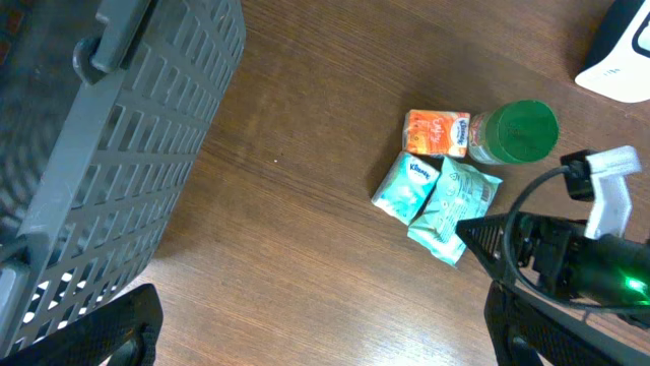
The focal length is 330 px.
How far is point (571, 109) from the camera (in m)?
0.42
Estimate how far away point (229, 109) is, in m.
0.41
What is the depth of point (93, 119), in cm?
16.7
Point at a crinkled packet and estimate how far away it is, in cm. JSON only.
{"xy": [463, 194], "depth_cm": 38.1}
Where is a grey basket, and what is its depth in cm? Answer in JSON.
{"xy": [91, 224], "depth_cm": 21.0}
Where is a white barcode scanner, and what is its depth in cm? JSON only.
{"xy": [614, 74], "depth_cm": 38.0}
